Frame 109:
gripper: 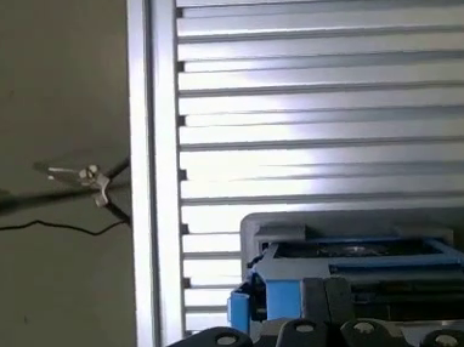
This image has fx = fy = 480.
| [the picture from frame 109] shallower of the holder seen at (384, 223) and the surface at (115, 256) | The holder seen at (384, 223) |
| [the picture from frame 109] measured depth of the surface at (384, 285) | 0.188 m |
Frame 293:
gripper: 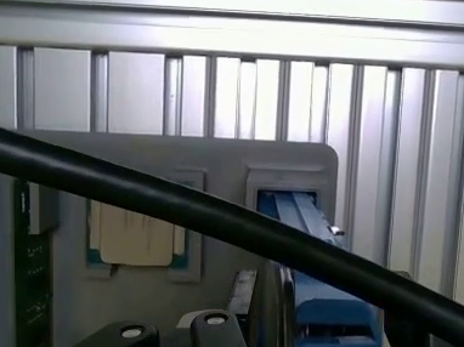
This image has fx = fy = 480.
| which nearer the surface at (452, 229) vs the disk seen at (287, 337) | The disk seen at (287, 337) |
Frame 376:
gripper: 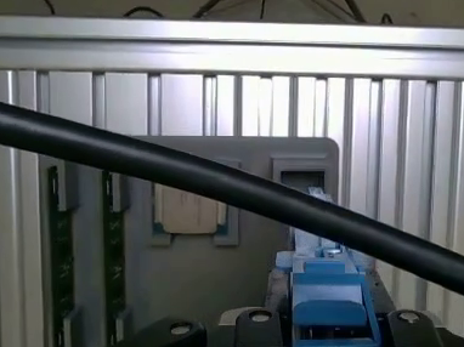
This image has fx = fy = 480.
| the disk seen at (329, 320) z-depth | 0.107 m |
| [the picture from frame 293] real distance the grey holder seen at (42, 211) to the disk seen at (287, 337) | 0.176 m |
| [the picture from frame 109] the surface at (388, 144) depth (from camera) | 0.332 m |
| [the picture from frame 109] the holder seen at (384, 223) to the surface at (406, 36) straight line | 0.135 m |
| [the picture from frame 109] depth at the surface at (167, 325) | 0.363 m |
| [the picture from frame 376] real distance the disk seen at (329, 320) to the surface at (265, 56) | 0.259 m |
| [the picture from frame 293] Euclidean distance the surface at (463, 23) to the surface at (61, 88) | 0.220 m |
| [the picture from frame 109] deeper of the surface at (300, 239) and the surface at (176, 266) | The surface at (176, 266) |
